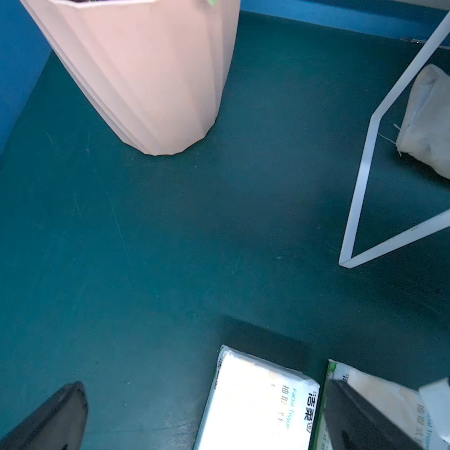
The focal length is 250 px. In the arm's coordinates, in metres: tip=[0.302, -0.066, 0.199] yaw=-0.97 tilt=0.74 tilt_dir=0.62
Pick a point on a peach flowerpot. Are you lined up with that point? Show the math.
Peach flowerpot: at (152, 77)
Where the gripper would land if lowered vertically: (207, 333)
Gap right in the image ~ -0.041 m
Gap up in the image ~ 0.184 m
Image right, in the arm's axes = (cos(yaw), sin(yaw)) = (cos(-0.97), sin(-0.97)) = (0.565, -0.825)
Image up, in the arm's axes = (-sin(yaw), cos(yaw)) = (0.825, 0.565)
Move = gap right * image right + gap up * image up = -0.041 * (0.565, -0.825) + 0.184 * (0.825, 0.565) = (0.129, 0.138) m
New position = tip + move = (0.302, -0.066) + (0.129, 0.138) = (0.431, 0.072) m
Length of the move = sqrt(0.129**2 + 0.138**2) = 0.189 m
Lined up (within 0.02 m)? 0.189 >= 0.02, so no
